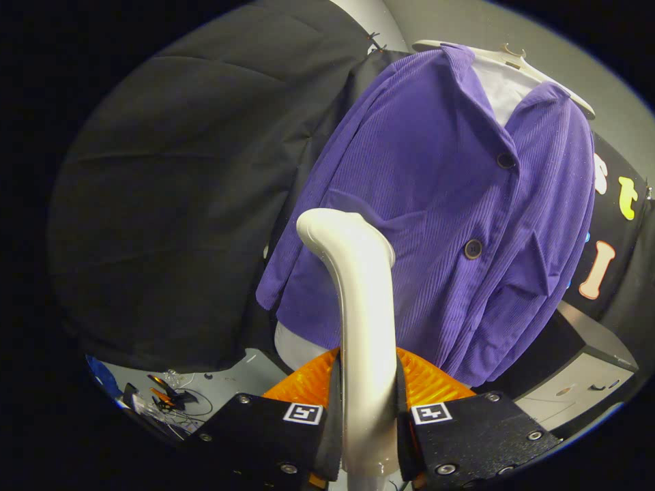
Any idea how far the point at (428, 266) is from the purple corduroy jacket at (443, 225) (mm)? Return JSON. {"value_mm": 53}
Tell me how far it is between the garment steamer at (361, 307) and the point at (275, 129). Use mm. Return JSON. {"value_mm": 746}
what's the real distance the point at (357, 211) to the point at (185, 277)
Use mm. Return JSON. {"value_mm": 680}
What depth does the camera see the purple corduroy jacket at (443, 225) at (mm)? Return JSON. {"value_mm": 210}
